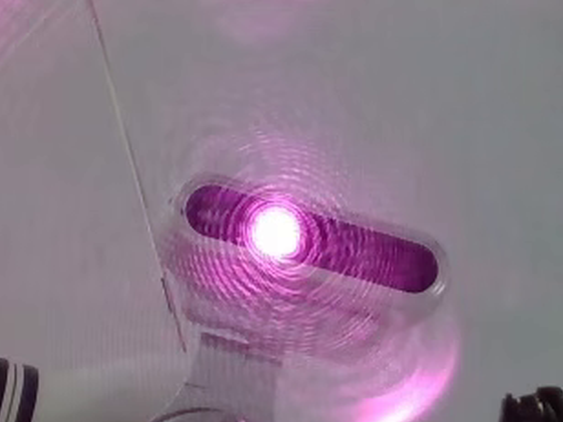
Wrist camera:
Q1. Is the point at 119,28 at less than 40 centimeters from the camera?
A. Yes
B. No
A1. B. No

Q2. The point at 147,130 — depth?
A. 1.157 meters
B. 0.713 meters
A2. B. 0.713 meters

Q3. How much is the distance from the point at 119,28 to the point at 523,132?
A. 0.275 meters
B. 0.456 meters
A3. A. 0.275 meters

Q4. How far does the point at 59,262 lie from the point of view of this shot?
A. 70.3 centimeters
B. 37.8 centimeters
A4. A. 70.3 centimeters

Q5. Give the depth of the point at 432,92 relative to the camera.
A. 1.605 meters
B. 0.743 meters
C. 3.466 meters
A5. B. 0.743 meters

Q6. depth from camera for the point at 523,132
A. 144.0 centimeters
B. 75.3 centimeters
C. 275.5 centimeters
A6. B. 75.3 centimeters

